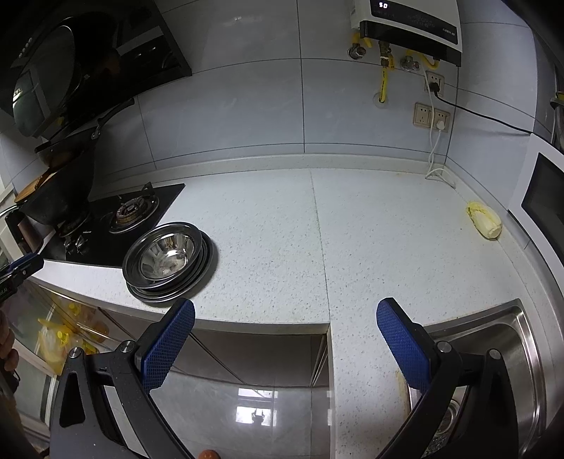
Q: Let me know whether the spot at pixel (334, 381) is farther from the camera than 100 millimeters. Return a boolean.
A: True
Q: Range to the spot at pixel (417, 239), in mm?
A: Roughly 429 millimeters.
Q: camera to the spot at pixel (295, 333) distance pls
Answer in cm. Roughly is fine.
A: About 33 centimeters.
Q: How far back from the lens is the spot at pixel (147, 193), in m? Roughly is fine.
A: It's roughly 0.63 meters from the lens.
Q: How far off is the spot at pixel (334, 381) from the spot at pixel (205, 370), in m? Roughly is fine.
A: I'd say 0.67 meters.
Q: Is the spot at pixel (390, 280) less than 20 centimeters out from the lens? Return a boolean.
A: False
